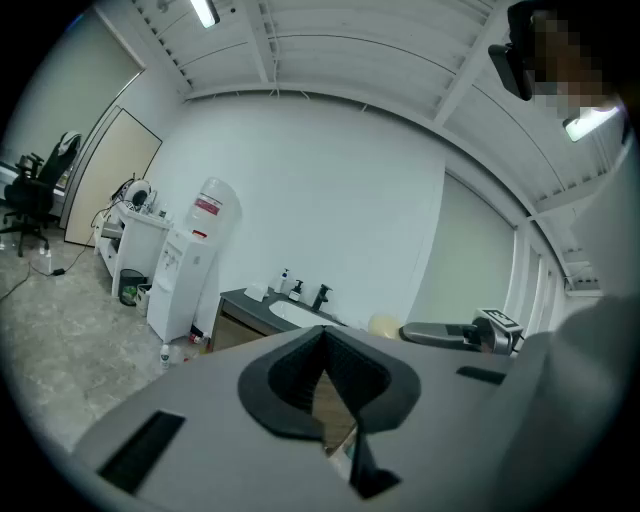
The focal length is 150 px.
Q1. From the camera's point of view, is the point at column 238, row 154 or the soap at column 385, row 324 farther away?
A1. point at column 238, row 154

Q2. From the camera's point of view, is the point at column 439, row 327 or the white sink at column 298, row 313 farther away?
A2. white sink at column 298, row 313

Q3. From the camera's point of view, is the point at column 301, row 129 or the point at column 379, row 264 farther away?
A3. point at column 301, row 129

